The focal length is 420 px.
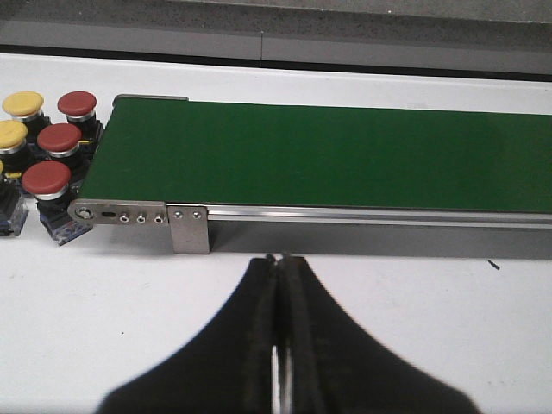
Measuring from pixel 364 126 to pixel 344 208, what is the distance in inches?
4.80

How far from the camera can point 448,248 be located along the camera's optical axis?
434 millimetres

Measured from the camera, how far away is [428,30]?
61.1cm

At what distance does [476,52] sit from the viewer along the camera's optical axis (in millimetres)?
639

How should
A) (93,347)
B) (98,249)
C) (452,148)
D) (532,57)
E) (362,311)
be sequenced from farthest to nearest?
(532,57)
(452,148)
(98,249)
(362,311)
(93,347)

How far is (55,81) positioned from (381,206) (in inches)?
18.90

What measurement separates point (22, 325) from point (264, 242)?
21.7cm

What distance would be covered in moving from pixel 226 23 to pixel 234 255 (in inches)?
14.14

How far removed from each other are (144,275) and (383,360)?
352mm

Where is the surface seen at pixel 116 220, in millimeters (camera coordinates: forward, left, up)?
(363, 137, -28)

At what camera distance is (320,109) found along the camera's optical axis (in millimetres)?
468

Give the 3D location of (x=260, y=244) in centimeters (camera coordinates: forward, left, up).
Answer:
(42.2, 1.7, -5.7)

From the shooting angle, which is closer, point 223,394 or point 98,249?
point 223,394

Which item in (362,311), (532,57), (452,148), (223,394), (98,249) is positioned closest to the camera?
(223,394)

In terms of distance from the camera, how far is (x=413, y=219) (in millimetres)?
379

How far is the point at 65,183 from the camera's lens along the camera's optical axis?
367mm

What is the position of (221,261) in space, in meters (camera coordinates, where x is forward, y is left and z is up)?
(0.405, 0.053, -0.071)

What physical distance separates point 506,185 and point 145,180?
33.4 centimetres

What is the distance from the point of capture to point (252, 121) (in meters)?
0.447

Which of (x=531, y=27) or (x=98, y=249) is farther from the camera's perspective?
(x=531, y=27)

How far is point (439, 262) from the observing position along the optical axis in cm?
42.1

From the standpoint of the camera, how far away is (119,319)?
1.180 feet

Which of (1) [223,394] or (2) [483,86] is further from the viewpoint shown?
(2) [483,86]
